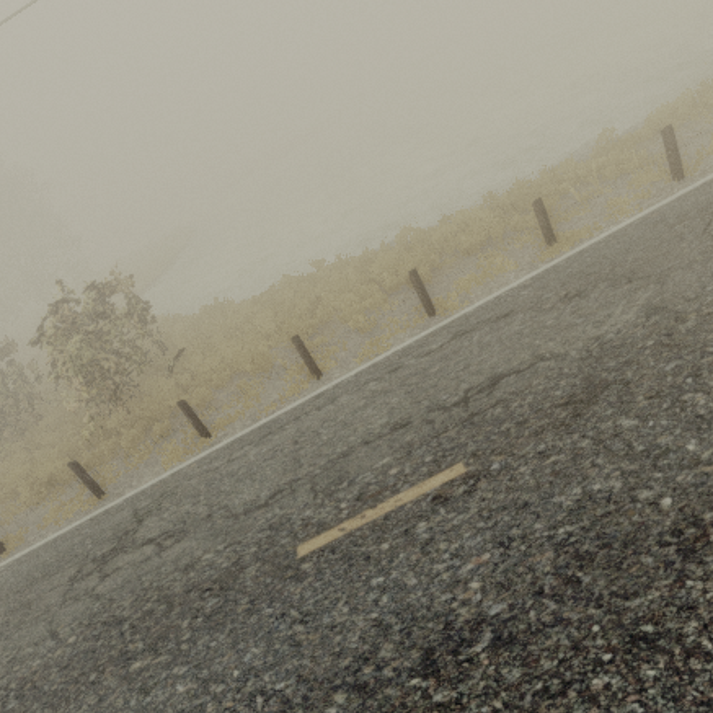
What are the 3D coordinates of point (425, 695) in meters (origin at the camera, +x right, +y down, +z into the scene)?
(0.52, 2.76, 4.49)

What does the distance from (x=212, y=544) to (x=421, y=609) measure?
3.34m

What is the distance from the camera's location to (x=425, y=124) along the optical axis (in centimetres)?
3277

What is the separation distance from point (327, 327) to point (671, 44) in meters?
17.6

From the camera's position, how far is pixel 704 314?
21.9 ft

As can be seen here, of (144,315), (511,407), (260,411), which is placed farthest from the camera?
(144,315)

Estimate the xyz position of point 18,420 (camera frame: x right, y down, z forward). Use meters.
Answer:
(-11.13, 2.07, 16.01)

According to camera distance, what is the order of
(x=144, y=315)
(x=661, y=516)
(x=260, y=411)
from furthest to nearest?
(x=144, y=315) > (x=260, y=411) > (x=661, y=516)

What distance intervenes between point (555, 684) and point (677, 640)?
3.00ft

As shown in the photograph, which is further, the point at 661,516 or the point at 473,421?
the point at 473,421

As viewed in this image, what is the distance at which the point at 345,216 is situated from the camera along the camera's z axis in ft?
73.8

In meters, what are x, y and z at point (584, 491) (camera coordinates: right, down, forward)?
(2.15, 1.28, 5.39)

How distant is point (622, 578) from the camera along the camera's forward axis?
4613 mm

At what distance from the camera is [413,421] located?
745 cm

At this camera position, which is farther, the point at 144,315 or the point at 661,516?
the point at 144,315

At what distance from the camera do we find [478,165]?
744 inches

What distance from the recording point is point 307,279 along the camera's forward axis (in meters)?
15.1

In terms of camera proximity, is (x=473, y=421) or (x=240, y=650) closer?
(x=240, y=650)

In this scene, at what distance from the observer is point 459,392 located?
24.8 ft

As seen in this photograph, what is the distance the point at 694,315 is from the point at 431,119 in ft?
98.8
